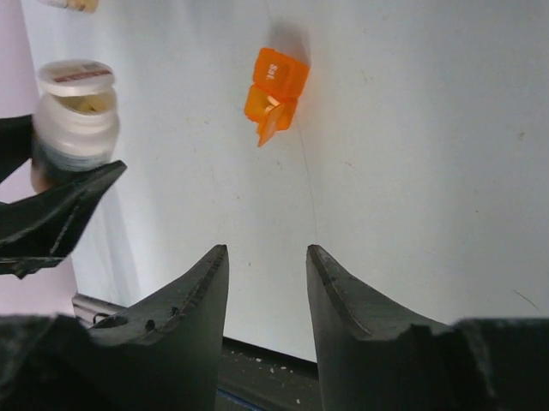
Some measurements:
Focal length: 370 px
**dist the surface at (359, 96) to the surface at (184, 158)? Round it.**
9 in

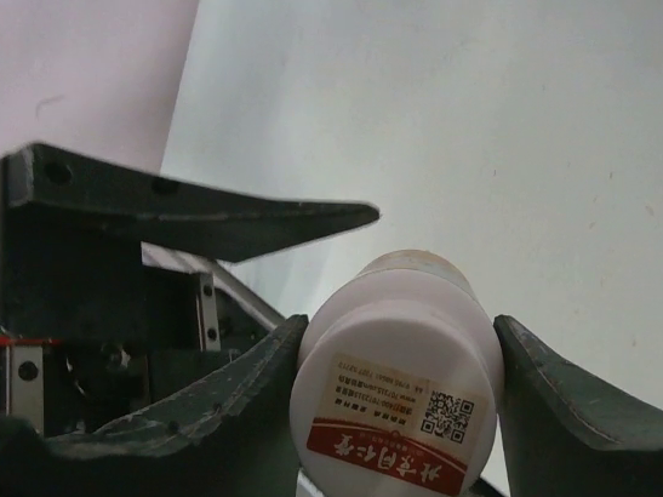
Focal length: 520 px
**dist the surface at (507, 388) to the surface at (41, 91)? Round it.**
26 in

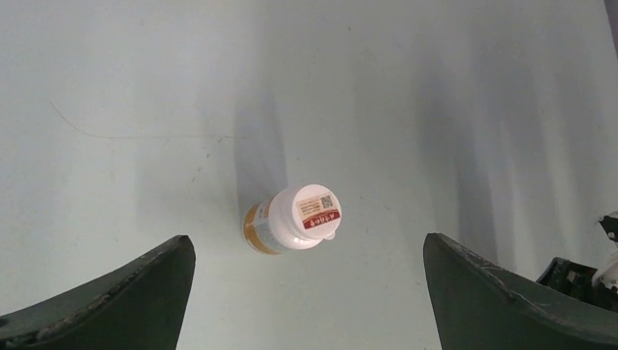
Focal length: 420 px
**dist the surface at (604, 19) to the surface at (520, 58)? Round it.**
12 in

